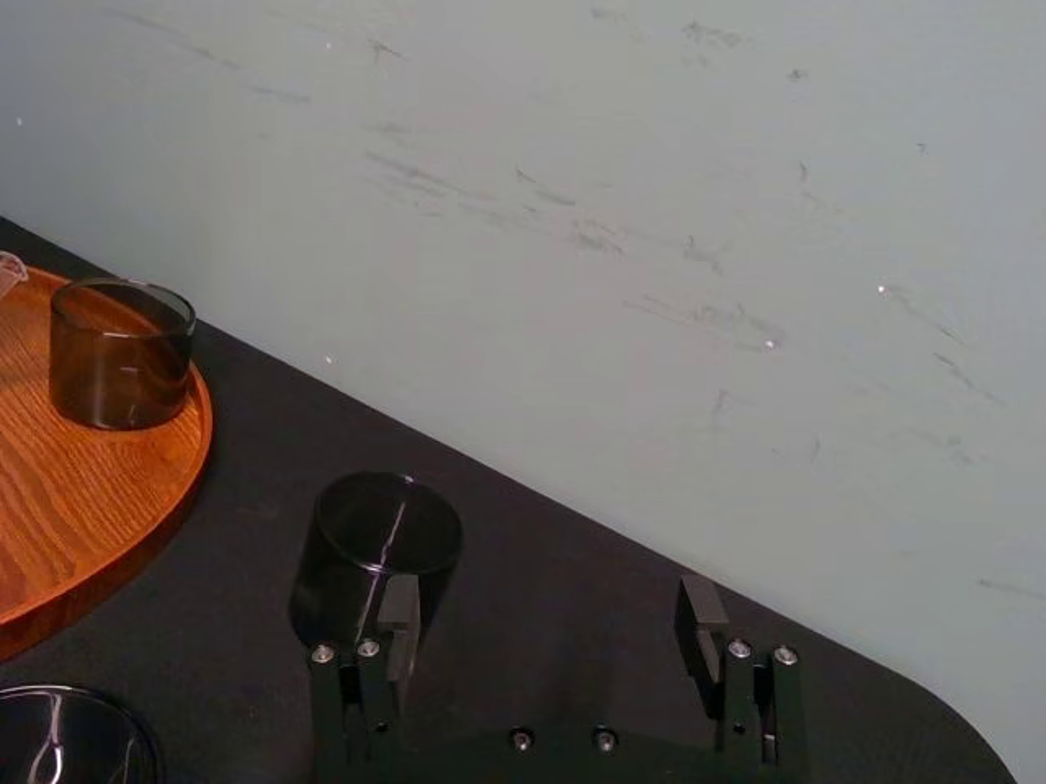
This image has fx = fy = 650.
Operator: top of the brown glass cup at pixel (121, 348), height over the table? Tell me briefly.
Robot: Its top is 64 mm up.
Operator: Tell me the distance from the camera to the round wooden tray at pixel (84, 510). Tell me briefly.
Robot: It's 290 mm away.
